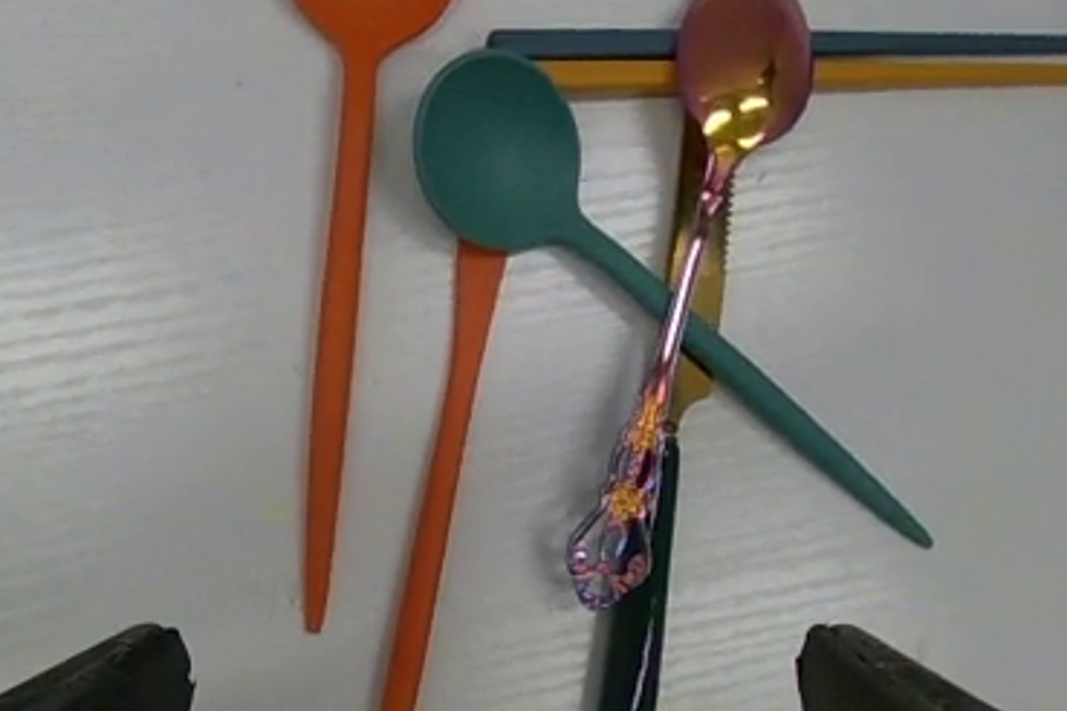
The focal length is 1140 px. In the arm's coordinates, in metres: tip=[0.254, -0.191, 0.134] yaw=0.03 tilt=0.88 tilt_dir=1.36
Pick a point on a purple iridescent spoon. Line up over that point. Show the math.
Purple iridescent spoon: pixel (744, 36)
Going straight down, the gripper lands at: (371, 578)
Offset right in the picture ≈ 0.087 m
Offset up in the picture ≈ 0.127 m
Picture right, in the arm's axes = (cos(yaw), sin(yaw)) = (cos(0.03), sin(0.03)) = (1.000, 0.030)
Picture up, in the arm's axes = (-sin(yaw), cos(yaw)) = (-0.030, 1.000)
Move = offset right × picture right + offset up × picture up = 0.087 × (1.000, 0.030) + 0.127 × (-0.030, 1.000) = (0.083, 0.130) m
Target = tip + move = (0.254, -0.191) + (0.083, 0.130) = (0.337, -0.061) m
Length of the move = √(0.083² + 0.130²) = 0.154 m
Lined up already (within 0.02 m)? 0.154 ≥ 0.02, so no
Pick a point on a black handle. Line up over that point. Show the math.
Black handle: pixel (634, 619)
Going straight down, the gripper lands at: (371, 578)
Offset right in the picture ≈ 0.064 m
Offset up in the picture ≈ -0.012 m
Picture right, in the arm's axes = (cos(yaw), sin(yaw)) = (cos(0.03), sin(0.03)) = (1.000, 0.030)
Picture up, in the arm's axes = (-sin(yaw), cos(yaw)) = (-0.030, 1.000)
Move = offset right × picture right + offset up × picture up = 0.064 × (1.000, 0.030) + (-0.012) × (-0.030, 1.000) = (0.064, -0.010) m
Target = tip + move = (0.254, -0.191) + (0.064, -0.010) = (0.318, -0.201) m
Length of the move = √(0.064² + (-0.010)²) = 0.065 m
Lined up already (within 0.02 m)? 0.065 ≥ 0.02, so no
